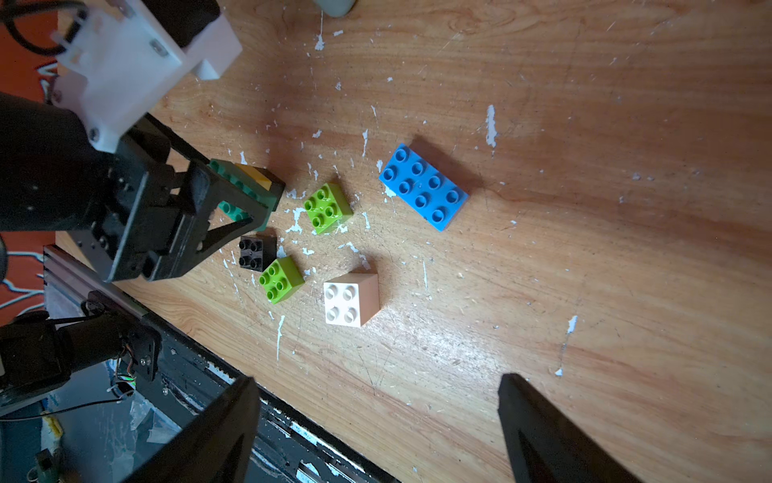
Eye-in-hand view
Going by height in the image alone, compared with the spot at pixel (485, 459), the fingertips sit higher.
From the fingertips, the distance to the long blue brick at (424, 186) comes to 0.138 meters.
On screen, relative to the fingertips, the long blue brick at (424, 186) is higher.
